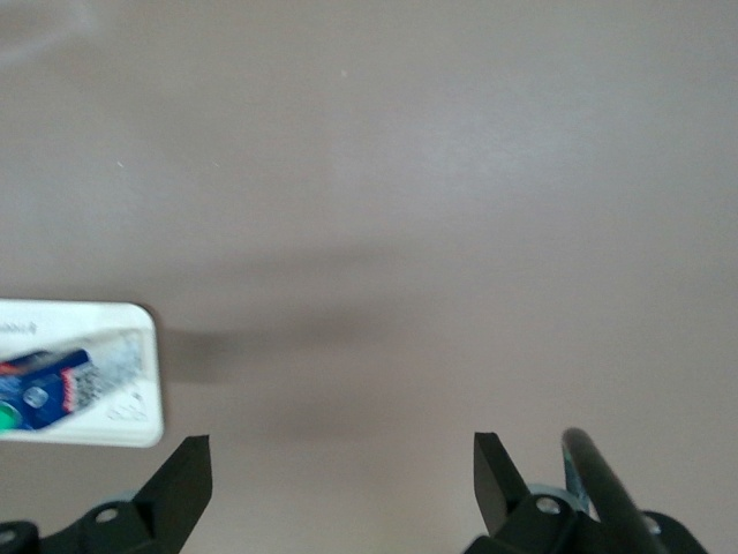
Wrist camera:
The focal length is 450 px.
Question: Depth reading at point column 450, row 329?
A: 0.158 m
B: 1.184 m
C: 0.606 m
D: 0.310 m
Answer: C

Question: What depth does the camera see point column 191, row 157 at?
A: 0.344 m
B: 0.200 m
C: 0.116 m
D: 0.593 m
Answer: D

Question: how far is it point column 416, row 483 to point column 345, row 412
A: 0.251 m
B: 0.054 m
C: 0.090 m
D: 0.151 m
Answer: D

